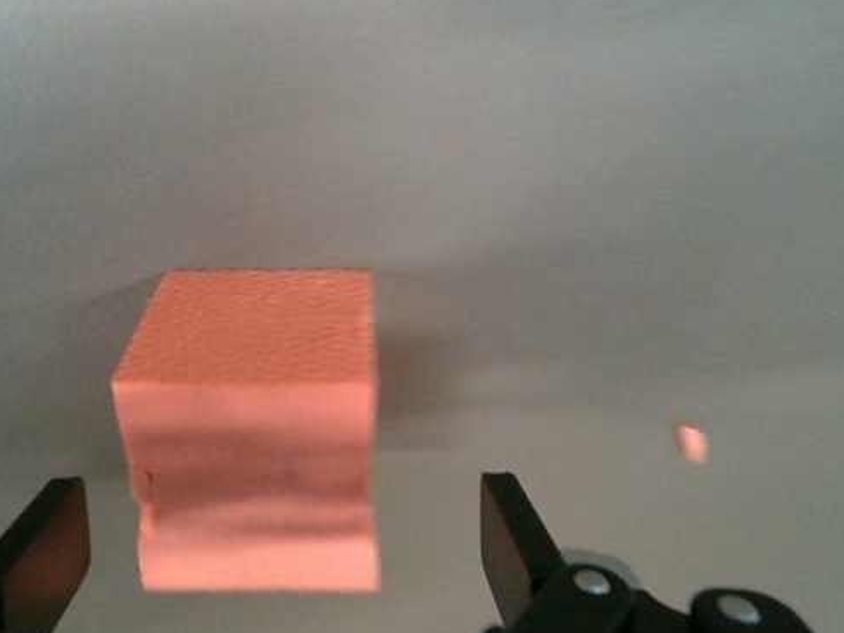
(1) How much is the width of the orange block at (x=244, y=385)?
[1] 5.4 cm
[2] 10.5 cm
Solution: 1
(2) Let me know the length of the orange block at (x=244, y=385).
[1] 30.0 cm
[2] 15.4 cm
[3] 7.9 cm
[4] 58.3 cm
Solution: 3
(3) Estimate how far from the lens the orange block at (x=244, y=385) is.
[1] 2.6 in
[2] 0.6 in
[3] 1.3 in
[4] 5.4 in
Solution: 4
